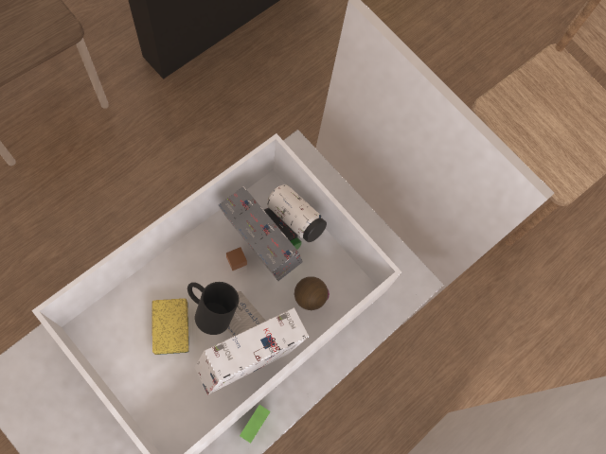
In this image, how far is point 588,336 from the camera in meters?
2.423

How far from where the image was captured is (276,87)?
2.643 meters

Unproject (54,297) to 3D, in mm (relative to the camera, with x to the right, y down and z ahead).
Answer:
(-472, 134, 1339)

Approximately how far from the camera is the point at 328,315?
1.537m

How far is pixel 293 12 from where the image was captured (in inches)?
108.51

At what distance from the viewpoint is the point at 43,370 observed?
1459mm

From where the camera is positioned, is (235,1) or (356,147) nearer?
(356,147)

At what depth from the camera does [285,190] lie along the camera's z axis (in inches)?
58.53

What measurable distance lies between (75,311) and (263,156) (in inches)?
20.23

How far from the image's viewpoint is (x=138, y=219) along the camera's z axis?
2435 mm

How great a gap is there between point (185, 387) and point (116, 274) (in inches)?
10.88

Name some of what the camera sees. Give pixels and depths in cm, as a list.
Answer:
- sponge [169, 326]: 147.0 cm
- cube [236, 258]: 152.6 cm
- ball [311, 293]: 143.9 cm
- box [260, 234]: 141.2 cm

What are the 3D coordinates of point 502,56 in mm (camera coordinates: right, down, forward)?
(811, -696, 2771)

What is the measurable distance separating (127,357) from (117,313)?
0.317 feet

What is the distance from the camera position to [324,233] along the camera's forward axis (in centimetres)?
159.8

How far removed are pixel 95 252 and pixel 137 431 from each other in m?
1.159

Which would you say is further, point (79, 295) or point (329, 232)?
point (329, 232)

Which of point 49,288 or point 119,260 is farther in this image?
point 49,288
